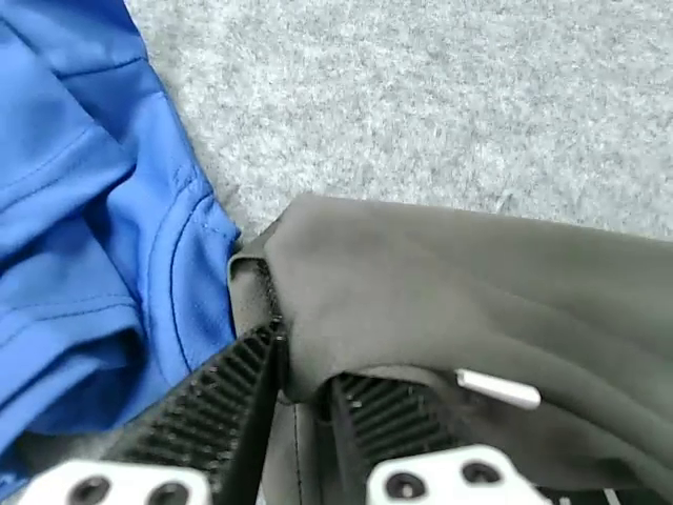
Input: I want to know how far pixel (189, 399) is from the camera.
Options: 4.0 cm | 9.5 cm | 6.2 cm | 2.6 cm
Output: 9.5 cm
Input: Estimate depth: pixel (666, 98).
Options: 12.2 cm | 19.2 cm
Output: 19.2 cm
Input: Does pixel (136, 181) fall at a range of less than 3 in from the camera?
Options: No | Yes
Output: No
